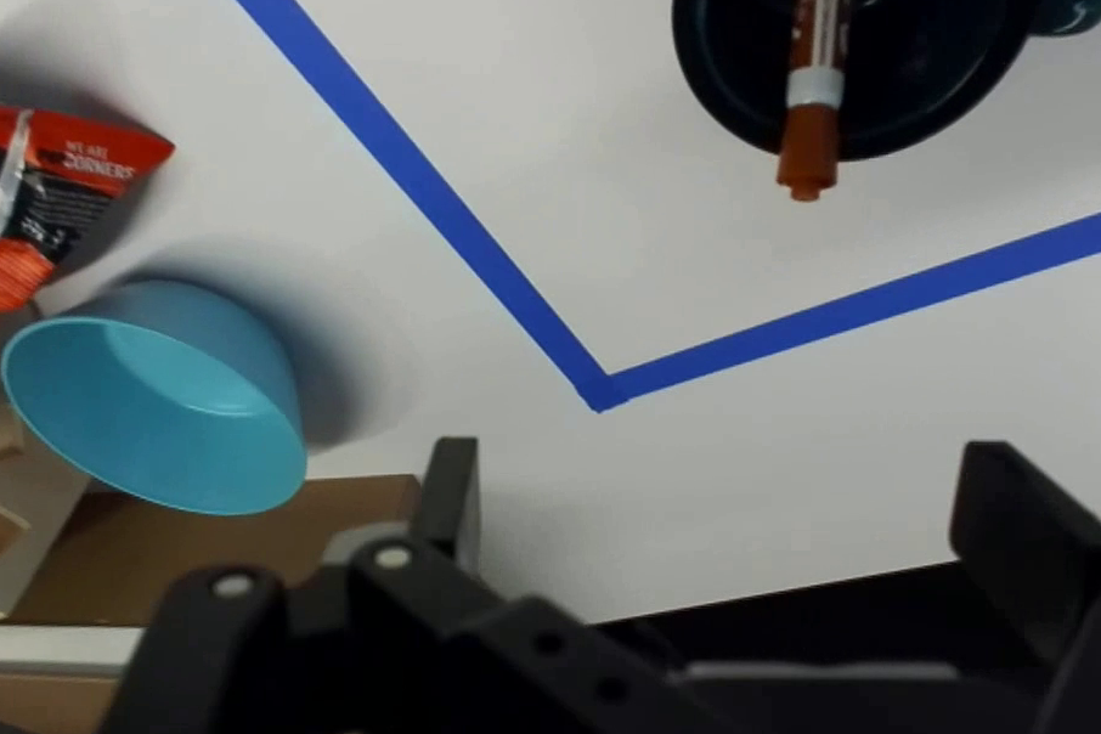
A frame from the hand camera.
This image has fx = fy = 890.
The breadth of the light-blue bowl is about 17.3 cm.
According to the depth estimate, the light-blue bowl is 59.2 cm from the camera.
